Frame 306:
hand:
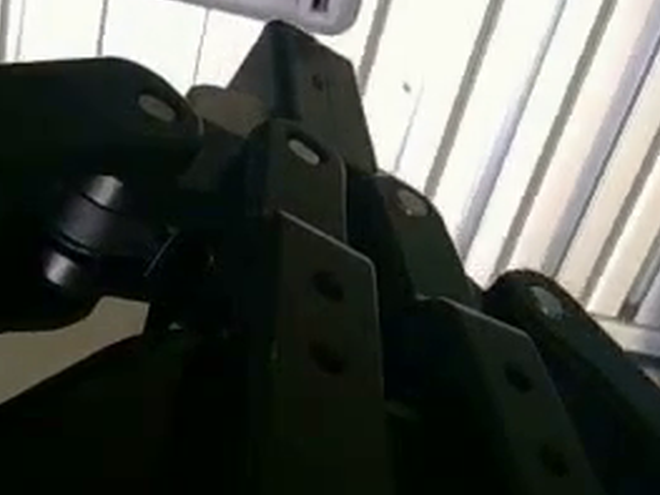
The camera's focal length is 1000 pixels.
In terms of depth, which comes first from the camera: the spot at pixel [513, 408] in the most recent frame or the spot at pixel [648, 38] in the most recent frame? spot at pixel [513, 408] in the most recent frame
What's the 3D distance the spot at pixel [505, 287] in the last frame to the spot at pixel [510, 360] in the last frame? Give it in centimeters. 2.3
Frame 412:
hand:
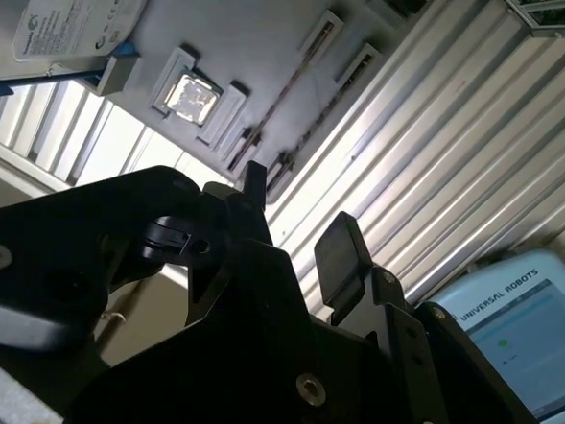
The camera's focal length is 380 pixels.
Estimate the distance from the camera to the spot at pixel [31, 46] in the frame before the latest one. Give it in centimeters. 37.7
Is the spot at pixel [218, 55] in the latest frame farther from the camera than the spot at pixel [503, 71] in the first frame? no
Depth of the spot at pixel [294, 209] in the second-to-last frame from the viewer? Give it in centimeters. 10.3
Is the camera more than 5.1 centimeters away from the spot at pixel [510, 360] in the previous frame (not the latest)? yes
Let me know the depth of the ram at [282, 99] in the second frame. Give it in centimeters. 30.8
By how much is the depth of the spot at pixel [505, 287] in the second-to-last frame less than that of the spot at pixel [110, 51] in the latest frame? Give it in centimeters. 16.1
